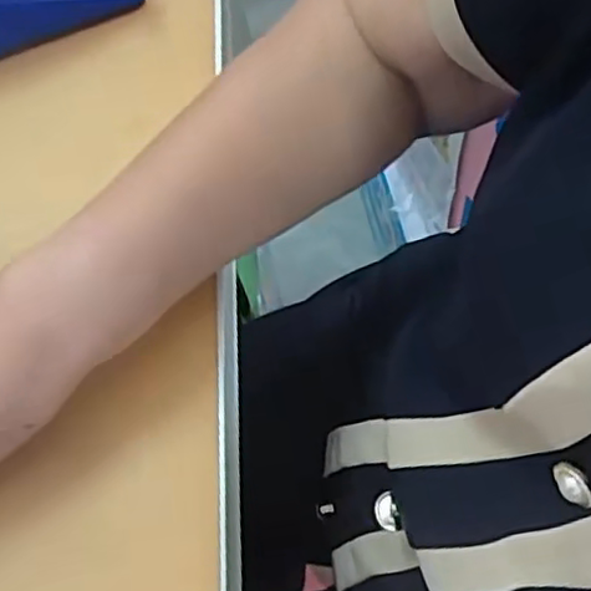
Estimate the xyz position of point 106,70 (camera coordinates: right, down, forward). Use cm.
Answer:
(-12.6, -15.0, 49.6)

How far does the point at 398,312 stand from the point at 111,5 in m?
0.284

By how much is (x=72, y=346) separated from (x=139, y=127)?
202 millimetres

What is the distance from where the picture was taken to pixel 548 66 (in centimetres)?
27.4

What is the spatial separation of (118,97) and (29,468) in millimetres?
248

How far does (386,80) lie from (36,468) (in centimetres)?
24.3

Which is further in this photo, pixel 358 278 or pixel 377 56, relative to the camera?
pixel 358 278

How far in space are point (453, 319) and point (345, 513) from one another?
0.151m

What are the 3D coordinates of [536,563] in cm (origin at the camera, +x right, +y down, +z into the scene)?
(8.7, 9.5, 28.4)

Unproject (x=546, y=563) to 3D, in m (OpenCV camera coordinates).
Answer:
(0.089, 0.094, 0.278)

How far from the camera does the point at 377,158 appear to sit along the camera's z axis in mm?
379

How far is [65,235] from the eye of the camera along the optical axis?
34.7cm

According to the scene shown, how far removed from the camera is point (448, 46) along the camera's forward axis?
31.9 cm

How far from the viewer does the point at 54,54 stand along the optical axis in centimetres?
50.3

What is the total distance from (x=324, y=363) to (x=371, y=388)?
0.066 metres

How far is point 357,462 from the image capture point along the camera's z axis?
43.3 cm

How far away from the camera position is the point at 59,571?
349mm

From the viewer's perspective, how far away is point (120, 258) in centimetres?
34.2

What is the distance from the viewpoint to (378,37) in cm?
34.5
